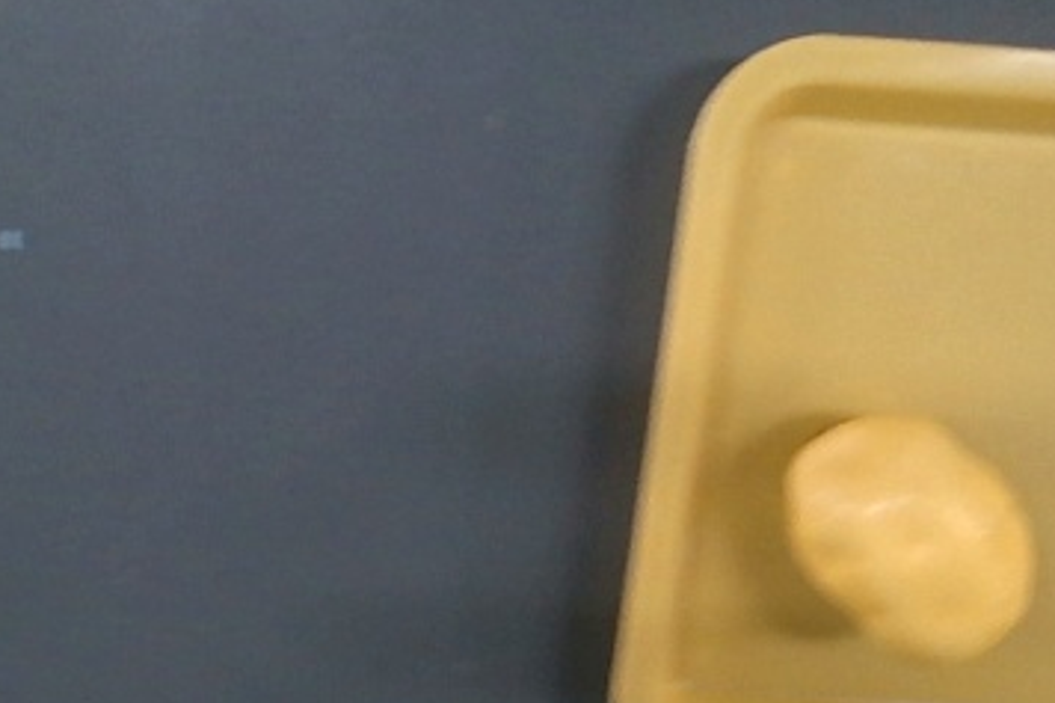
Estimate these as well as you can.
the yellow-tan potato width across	91 mm
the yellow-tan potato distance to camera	370 mm
